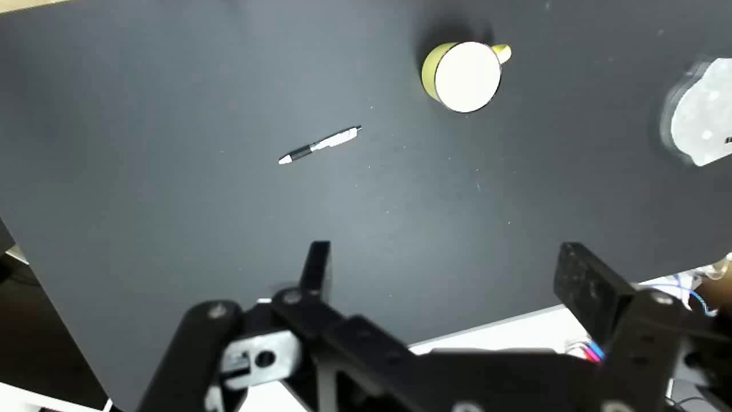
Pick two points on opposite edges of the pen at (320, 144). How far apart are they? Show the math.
Physical size ≈ 14.1 cm
Endpoints: (277, 162), (360, 129)
Size in pixels = sqrt((360 - 277)^2 + (162 - 129)^2) = 89 px
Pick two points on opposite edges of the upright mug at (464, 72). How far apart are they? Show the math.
Physical size ≈ 9.3 cm
Endpoints: (460, 112), (468, 41)
Size in pixels = sqrt((468 - 460)^2 + (112 - 41)^2) = 71 px
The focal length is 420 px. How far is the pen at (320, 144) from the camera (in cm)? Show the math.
Distance = focal length * physical size / size in pixels = 420 * 14.1 / 89 = 66.5 cm
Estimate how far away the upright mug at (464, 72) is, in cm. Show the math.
Distance = focal length * physical size / size in pixels = 420 * 9.3 / 71 = 55.0 cm
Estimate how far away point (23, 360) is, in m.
1.516
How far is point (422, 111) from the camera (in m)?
0.676
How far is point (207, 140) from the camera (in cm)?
63.6
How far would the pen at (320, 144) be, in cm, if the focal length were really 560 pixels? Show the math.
Distance = focal length * physical size / size in pixels = 560 * 14.1 / 89 = 88.7 cm
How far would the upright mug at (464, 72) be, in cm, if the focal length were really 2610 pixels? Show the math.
Distance = focal length * physical size / size in pixels = 2610 * 9.3 / 71 = 341.9 cm
